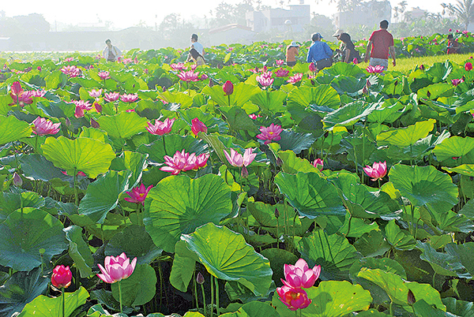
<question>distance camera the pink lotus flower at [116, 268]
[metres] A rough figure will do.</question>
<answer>3.05 metres</answer>
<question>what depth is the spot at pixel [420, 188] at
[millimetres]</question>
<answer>3551 millimetres</answer>
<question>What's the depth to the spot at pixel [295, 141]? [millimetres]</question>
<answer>4248 millimetres</answer>
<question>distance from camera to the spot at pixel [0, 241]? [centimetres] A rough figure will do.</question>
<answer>332 centimetres</answer>
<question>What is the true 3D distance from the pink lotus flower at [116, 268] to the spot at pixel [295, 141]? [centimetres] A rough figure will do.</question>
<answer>179 centimetres</answer>
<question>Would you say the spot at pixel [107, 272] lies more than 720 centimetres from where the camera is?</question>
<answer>no</answer>
